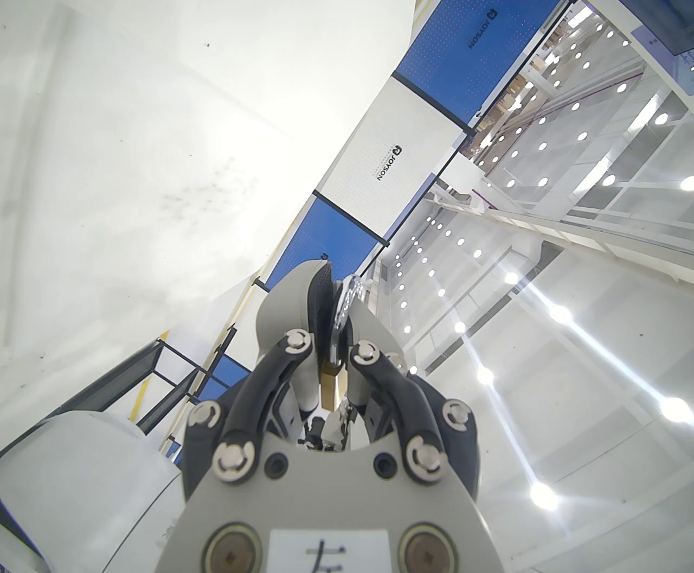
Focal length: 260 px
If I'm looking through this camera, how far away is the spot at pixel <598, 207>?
around 270.6 in
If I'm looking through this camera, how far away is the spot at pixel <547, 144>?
around 353.7 in
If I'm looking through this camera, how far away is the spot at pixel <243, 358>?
around 191.3 in
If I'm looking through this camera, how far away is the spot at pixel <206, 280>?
around 15.6 in
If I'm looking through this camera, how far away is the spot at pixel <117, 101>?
around 4.8 in
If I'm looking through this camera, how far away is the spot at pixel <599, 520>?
around 179.2 in
